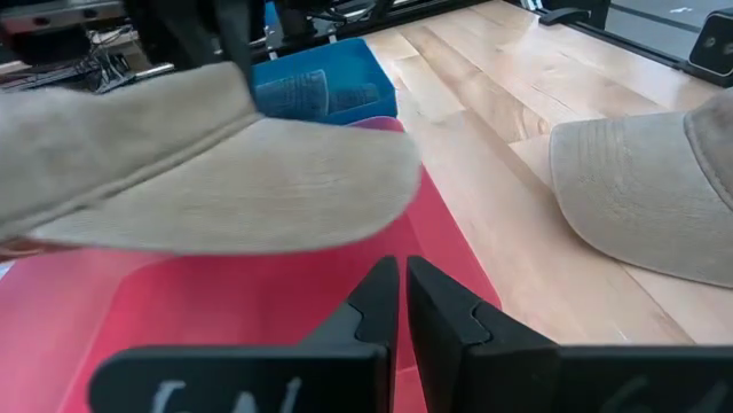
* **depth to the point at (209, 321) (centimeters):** 24.5
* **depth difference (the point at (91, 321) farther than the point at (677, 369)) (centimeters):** 22.4
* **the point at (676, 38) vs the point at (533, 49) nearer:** point at (533, 49)
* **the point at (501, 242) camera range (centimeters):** 25.4
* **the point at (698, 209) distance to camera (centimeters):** 20.8
